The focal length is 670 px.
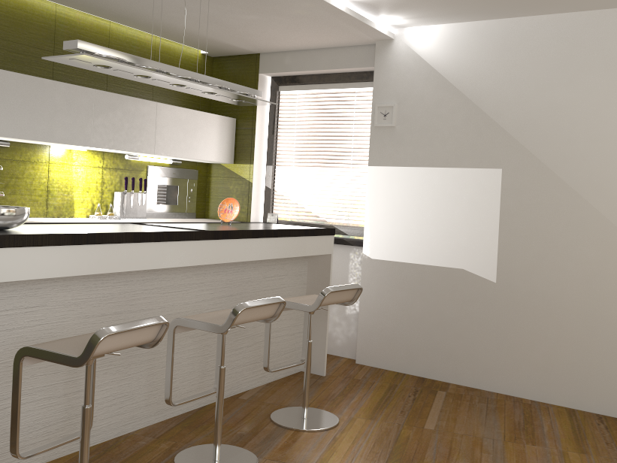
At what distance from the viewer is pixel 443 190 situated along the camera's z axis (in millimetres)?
5163

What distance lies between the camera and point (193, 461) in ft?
11.0

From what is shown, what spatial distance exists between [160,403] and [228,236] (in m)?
1.05

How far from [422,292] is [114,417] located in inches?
103

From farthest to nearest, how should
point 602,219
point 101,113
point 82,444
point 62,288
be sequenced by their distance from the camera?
point 101,113, point 602,219, point 62,288, point 82,444

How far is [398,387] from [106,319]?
7.75 ft

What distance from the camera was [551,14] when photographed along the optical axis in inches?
186

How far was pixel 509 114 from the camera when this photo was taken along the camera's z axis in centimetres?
489

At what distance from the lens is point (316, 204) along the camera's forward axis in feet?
20.1

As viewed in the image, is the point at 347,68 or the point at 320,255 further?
the point at 347,68

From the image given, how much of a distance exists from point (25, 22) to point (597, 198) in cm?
420

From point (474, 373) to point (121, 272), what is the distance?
2841mm

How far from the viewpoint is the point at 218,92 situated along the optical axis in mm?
4164

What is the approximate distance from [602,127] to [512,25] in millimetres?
990

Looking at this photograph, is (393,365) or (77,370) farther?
(393,365)

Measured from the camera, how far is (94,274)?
3.39 metres

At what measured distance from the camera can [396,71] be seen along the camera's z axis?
5.35 metres

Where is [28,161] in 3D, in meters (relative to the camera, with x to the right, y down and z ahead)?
(-2.05, -0.51, 4.82)

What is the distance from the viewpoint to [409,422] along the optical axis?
4.17 meters

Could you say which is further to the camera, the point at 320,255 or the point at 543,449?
the point at 320,255

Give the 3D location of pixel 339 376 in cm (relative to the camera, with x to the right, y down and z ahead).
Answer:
(23, 111, 513)

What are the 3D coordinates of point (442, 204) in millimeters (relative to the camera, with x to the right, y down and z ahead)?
(1033, -213, 5171)

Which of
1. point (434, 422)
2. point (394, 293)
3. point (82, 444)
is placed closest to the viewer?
point (82, 444)
